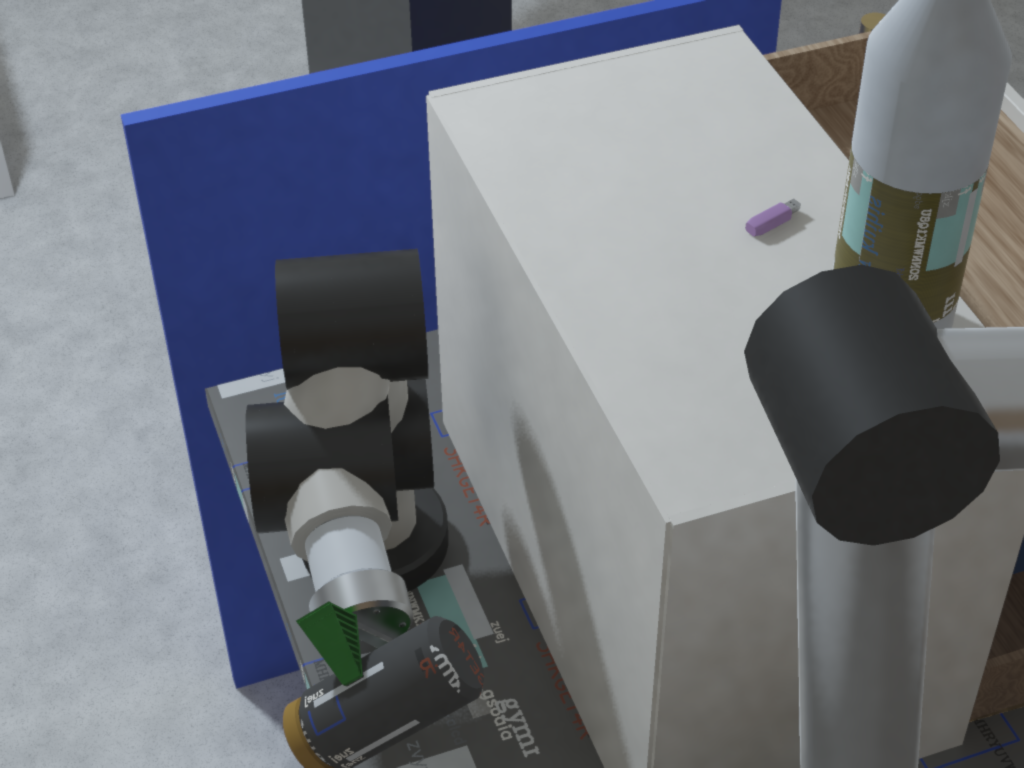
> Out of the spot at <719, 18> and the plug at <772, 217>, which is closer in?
plug at <772, 217>
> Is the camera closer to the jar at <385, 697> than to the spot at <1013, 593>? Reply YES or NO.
YES
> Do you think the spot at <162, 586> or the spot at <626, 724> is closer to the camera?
spot at <626, 724>
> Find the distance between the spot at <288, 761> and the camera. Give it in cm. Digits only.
236
